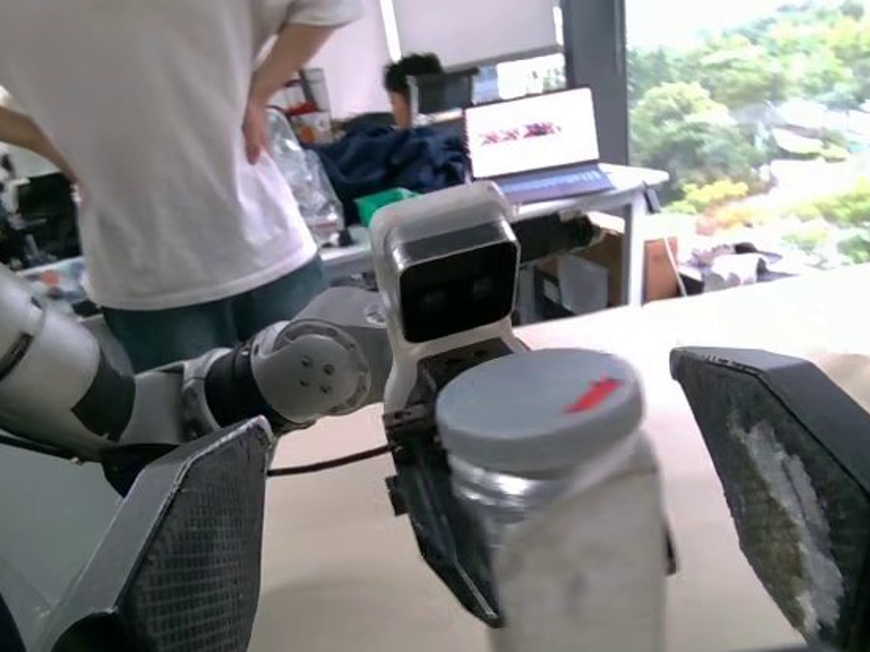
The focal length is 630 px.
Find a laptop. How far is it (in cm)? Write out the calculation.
Location: (534, 146)
Endpoints: (469, 160), (595, 139)
Apparent span = sqrt((595 - 469)**2 + (160 - 139)**2) = 128 px
True span ~ 29.7 cm
Distance = focal length * true span / apparent span = 630 * 29.7 / 128 = 146.2 cm
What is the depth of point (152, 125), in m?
0.969
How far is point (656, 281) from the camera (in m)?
1.417
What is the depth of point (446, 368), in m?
0.237
